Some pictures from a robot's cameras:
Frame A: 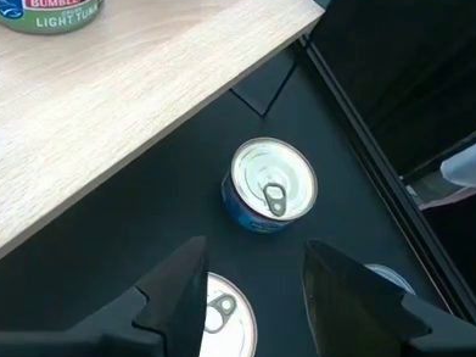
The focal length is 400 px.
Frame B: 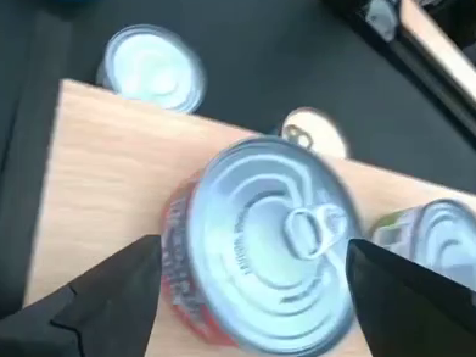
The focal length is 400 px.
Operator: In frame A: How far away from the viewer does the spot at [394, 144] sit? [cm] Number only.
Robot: 143.6
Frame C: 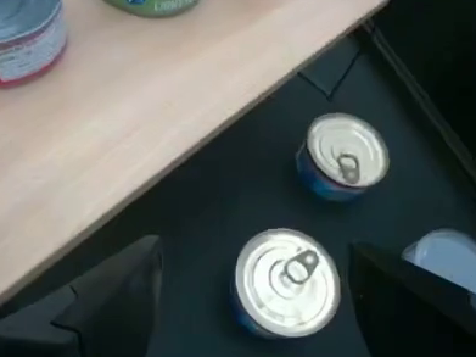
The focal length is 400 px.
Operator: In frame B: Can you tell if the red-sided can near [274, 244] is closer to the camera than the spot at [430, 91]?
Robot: yes
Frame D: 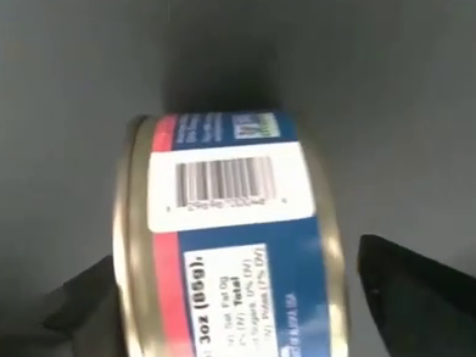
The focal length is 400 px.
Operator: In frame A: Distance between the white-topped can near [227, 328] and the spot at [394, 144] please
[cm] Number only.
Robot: 130.3
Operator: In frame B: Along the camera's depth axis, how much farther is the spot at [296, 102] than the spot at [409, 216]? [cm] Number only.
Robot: 23.4
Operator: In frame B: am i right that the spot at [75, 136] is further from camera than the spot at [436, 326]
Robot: yes
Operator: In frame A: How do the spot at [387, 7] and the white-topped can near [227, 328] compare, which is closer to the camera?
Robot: white-topped can near [227, 328]
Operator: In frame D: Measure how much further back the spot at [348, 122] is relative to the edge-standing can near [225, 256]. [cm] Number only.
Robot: 5.9
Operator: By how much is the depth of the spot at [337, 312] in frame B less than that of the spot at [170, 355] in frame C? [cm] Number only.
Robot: 14.6
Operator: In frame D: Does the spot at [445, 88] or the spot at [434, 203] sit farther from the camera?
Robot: spot at [434, 203]
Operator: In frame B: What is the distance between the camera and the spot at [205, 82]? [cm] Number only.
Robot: 38.3
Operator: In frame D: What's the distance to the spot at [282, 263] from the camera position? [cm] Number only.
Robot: 8.0
